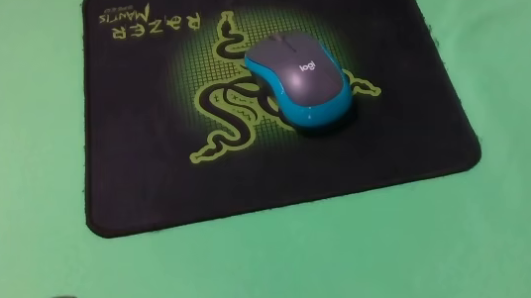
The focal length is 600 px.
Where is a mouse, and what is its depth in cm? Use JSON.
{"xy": [299, 79], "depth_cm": 41.7}
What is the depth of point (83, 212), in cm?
40.1
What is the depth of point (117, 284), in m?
0.374
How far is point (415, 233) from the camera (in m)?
0.395
